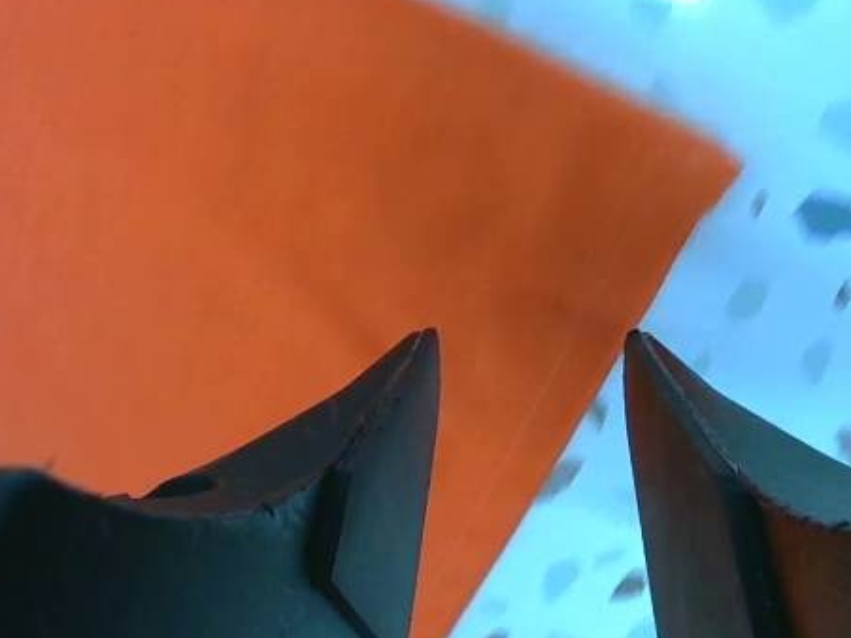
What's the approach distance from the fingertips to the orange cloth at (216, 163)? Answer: 4.1 cm
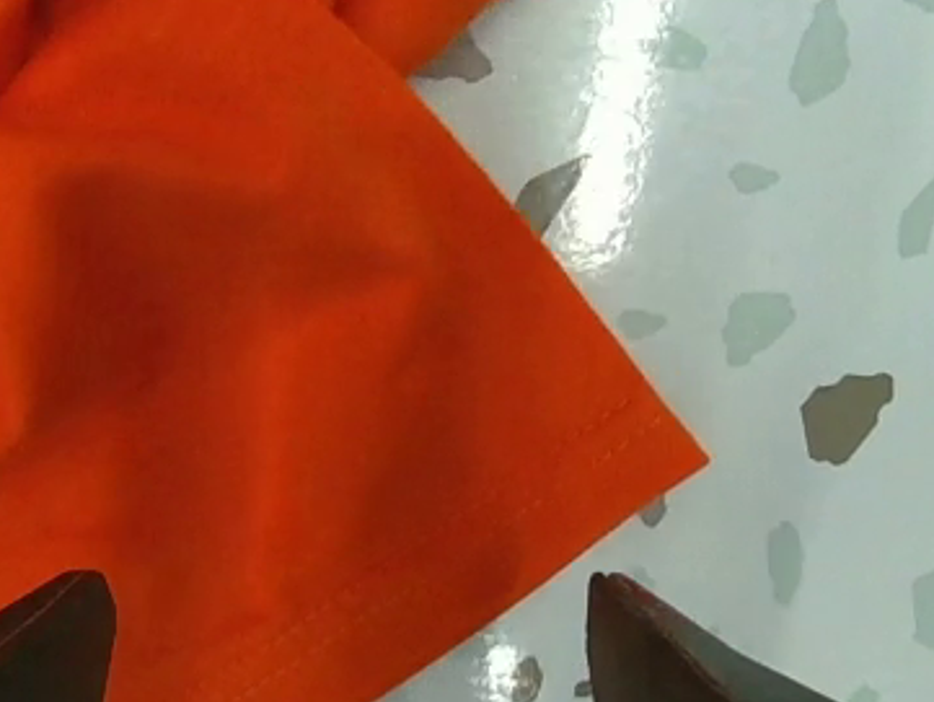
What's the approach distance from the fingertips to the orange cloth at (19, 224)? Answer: 4.4 cm
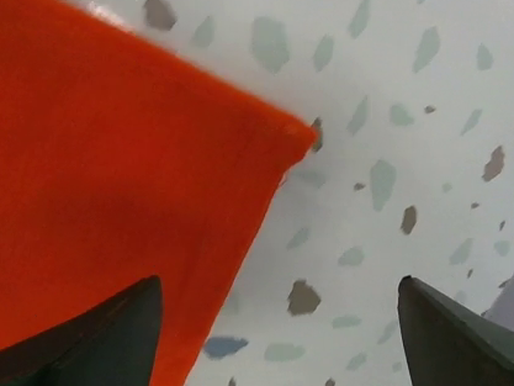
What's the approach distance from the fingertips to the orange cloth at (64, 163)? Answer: 2.3 cm
